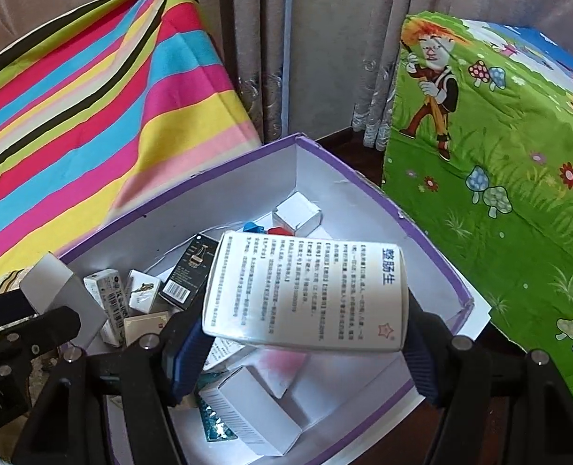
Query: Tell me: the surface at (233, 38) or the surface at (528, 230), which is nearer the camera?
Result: The surface at (528, 230) is closer.
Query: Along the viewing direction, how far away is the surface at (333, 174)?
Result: Roughly 28.1cm from the viewpoint.
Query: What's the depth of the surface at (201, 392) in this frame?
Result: Looks like 21.5cm.
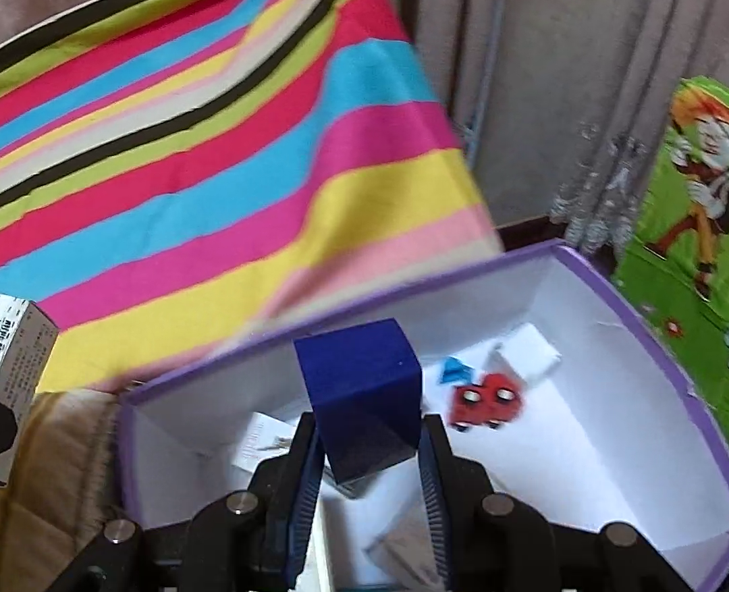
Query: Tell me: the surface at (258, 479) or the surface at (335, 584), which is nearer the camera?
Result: The surface at (258, 479) is closer.
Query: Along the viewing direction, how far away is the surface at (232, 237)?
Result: Roughly 26.3cm from the viewpoint.
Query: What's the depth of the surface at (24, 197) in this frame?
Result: Looks like 31.8cm.
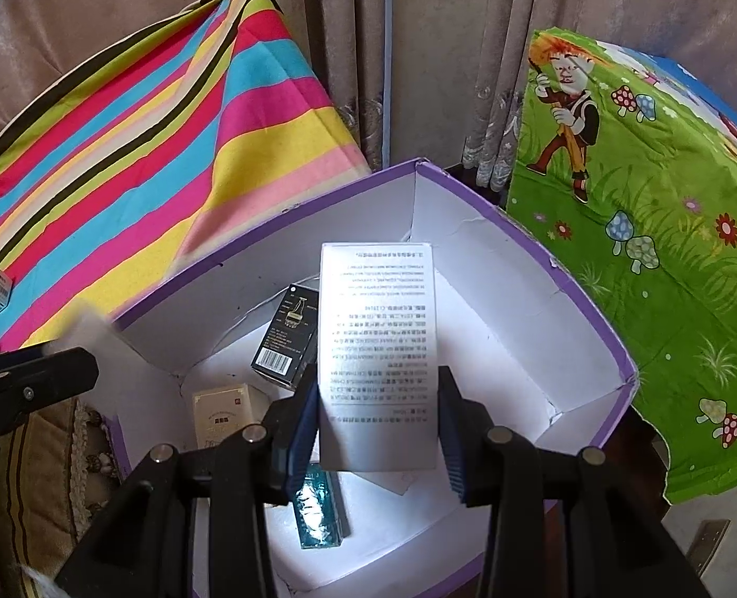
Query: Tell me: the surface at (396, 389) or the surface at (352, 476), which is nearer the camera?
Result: The surface at (396, 389) is closer.
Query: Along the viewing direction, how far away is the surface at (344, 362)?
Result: Roughly 10.4cm from the viewpoint.
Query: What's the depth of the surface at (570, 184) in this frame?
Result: Looks like 38.0cm.
